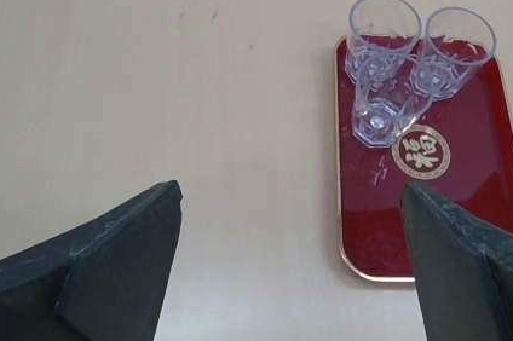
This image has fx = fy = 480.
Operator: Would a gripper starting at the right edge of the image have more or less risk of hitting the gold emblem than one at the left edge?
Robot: more
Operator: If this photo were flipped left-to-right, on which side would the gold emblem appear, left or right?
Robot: left
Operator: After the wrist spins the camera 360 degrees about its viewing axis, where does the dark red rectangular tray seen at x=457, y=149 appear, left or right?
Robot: right
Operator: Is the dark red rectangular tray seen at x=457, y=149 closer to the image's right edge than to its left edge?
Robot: yes
